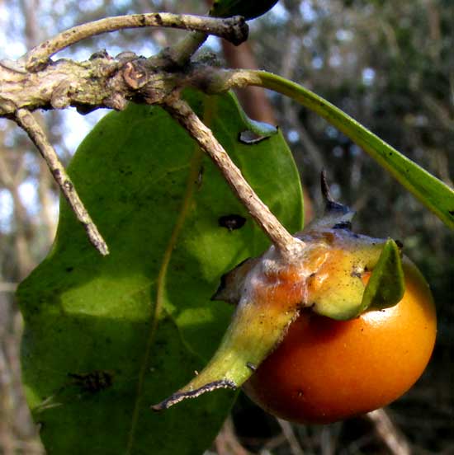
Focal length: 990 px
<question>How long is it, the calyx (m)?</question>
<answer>0.033 m</answer>
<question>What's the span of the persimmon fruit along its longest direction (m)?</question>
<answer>0.023 m</answer>
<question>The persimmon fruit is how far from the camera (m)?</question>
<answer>0.117 m</answer>
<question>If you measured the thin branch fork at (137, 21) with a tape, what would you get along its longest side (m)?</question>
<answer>0.025 m</answer>
